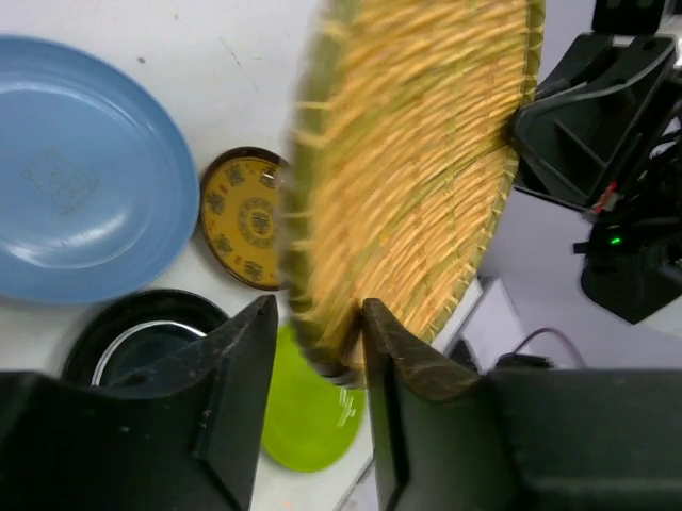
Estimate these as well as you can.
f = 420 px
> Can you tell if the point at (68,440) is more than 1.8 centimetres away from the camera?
Yes
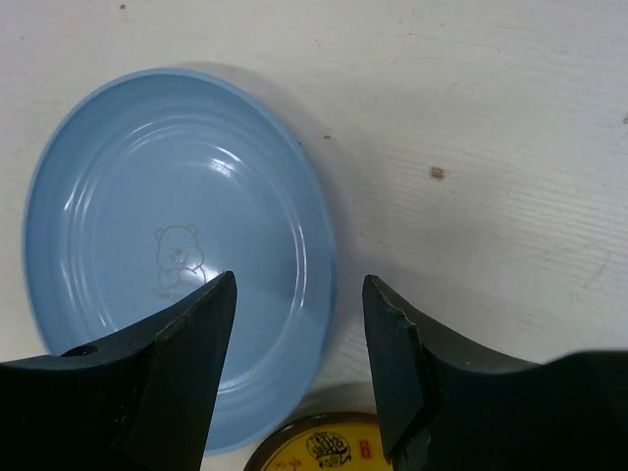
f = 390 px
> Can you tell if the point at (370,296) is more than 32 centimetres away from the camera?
No
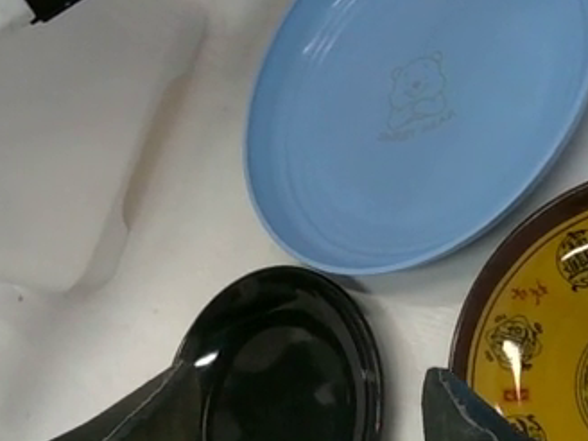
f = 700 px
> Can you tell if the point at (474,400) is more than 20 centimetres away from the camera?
No
